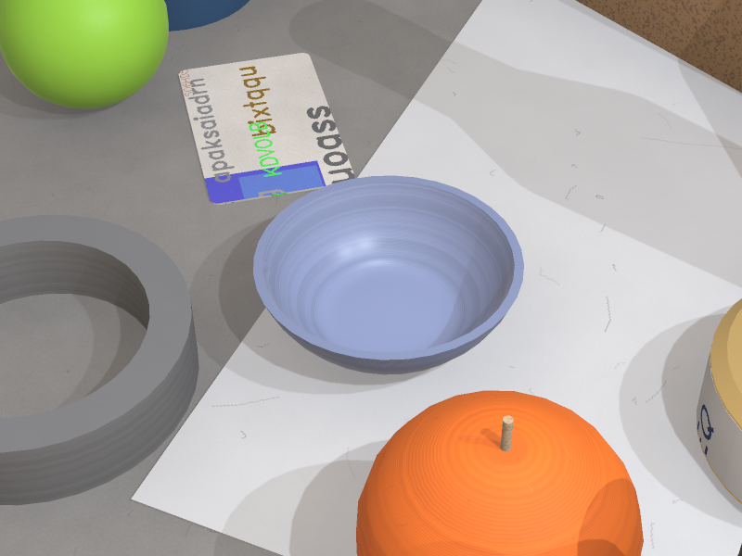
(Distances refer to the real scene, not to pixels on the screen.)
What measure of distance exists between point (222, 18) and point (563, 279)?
0.207 metres

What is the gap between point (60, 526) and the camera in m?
0.399

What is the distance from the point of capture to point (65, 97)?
1.706 feet

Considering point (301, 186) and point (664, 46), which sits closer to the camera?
point (301, 186)

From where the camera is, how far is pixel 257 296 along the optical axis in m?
0.467

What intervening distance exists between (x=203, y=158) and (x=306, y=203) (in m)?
0.076

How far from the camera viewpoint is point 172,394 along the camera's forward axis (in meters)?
0.416

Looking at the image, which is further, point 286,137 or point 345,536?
point 286,137

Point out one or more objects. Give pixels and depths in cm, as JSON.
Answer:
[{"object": "bowl", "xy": [388, 272], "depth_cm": 46.7}]

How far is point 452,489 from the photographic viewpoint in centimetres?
32.6

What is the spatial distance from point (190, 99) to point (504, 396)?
24.4 cm

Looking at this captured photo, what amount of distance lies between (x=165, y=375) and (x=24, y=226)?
0.086 meters

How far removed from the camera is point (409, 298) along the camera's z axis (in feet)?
1.503

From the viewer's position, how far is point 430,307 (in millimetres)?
455

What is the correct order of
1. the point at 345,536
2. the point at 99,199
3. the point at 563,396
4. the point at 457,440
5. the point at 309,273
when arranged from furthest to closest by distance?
the point at 99,199
the point at 309,273
the point at 563,396
the point at 345,536
the point at 457,440

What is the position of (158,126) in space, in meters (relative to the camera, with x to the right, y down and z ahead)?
(-0.082, -0.059, 0.536)

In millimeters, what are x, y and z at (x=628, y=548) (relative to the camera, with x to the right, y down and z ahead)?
(62, 65, 333)

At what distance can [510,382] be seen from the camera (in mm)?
436
